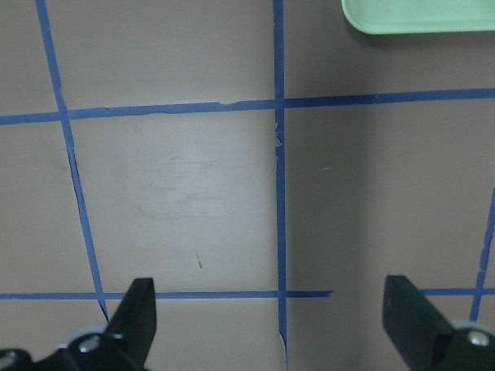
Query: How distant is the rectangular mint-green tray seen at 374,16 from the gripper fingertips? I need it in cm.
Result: 32.1
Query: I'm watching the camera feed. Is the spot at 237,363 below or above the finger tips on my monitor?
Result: below
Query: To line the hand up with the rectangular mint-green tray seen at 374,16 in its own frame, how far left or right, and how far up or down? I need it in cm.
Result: right by 11.3 / up by 16.4
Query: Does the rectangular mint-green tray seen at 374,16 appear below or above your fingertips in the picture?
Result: above
